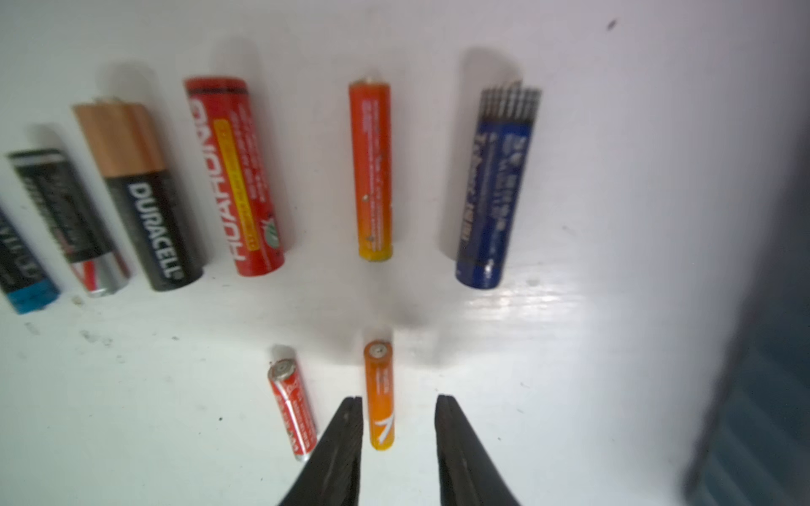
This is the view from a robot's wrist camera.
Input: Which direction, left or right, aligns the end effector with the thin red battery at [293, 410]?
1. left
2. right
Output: 1.
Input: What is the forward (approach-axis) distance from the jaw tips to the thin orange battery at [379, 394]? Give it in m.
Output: 0.006 m
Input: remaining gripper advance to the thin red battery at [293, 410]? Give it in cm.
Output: 0.7 cm
